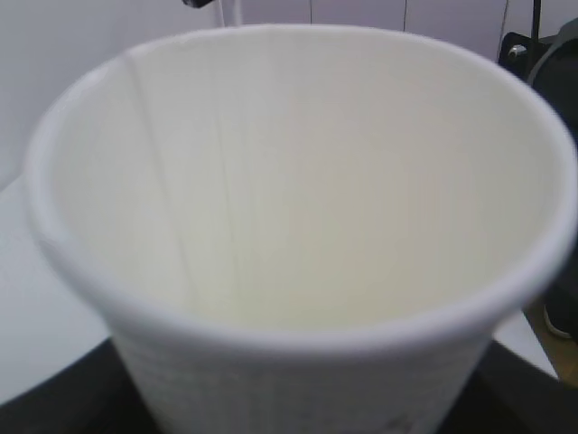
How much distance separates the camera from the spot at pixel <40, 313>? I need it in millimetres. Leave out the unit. 406
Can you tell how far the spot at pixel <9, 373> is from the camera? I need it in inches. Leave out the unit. 13.8
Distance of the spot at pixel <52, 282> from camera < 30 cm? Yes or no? No.
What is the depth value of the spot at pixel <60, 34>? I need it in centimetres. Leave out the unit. 63.3
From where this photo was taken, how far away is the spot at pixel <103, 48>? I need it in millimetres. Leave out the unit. 697
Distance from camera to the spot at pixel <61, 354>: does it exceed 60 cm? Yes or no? No.
